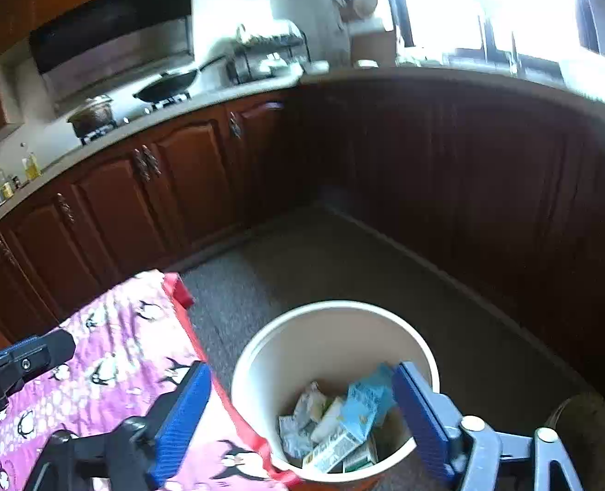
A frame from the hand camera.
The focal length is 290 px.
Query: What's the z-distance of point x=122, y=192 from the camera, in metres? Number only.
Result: 1.078
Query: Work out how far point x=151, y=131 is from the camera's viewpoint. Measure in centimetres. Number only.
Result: 104.8
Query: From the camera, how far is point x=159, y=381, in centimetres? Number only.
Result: 26.7
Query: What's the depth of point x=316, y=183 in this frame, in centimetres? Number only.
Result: 159.8
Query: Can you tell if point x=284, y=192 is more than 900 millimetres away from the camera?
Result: yes
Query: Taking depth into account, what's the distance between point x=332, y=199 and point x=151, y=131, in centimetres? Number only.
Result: 98.0
